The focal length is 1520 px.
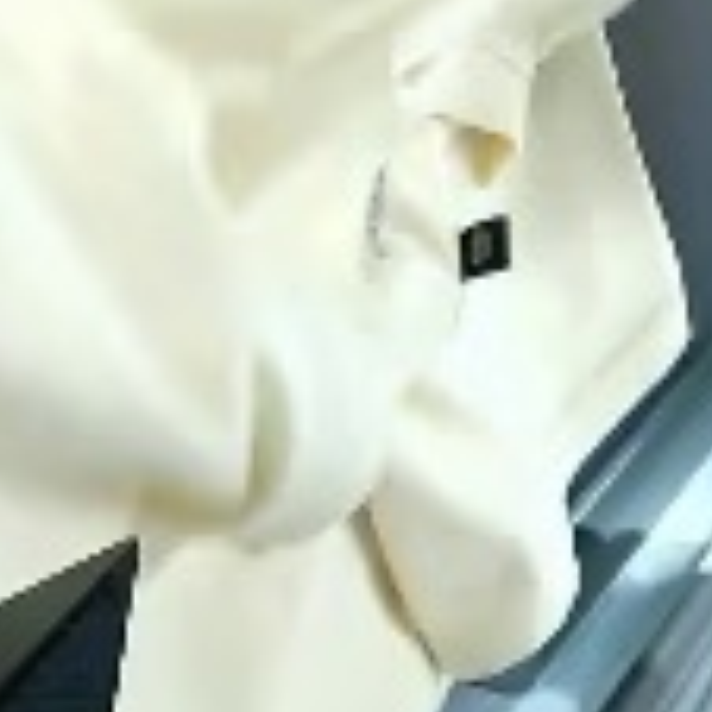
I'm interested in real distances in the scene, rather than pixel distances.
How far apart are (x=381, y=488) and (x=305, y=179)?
97 millimetres

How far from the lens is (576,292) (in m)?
0.495

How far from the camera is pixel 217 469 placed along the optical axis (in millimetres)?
321

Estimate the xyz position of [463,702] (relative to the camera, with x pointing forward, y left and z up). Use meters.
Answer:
(0.508, -0.036, -0.117)

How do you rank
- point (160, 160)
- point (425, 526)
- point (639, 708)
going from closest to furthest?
1. point (160, 160)
2. point (425, 526)
3. point (639, 708)

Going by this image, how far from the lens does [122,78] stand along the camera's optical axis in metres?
0.303

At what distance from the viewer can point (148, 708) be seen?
362 mm

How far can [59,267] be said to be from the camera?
28.1 cm

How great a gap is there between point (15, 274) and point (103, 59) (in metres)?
0.053

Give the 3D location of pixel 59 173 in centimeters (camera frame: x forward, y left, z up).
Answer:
(28.7, 5.5, 3.4)

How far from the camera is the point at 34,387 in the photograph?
0.276 meters

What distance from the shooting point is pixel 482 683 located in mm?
516

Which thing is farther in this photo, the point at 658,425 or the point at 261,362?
the point at 658,425

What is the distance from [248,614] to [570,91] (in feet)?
0.664

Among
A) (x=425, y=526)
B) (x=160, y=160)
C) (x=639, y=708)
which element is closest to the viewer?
(x=160, y=160)

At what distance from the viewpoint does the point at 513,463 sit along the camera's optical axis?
1.443 ft

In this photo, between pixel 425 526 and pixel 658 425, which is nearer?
pixel 425 526

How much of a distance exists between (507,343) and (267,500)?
144 mm

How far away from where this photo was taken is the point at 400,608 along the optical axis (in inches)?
17.07

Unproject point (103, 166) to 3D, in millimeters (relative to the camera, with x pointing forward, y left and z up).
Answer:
(298, 49, 37)

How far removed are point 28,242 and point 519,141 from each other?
0.678ft

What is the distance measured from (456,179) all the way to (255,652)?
141 millimetres

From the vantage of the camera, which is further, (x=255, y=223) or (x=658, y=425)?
(x=658, y=425)
